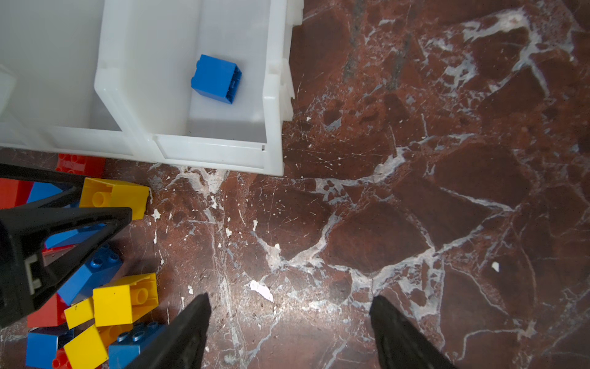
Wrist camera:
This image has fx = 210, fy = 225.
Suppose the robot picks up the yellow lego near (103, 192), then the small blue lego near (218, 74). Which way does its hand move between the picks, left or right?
right
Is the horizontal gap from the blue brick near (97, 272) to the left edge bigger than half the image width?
no
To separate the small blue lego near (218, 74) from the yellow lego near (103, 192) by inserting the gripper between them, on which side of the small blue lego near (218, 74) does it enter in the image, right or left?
left
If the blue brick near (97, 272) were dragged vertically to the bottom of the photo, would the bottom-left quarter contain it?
yes
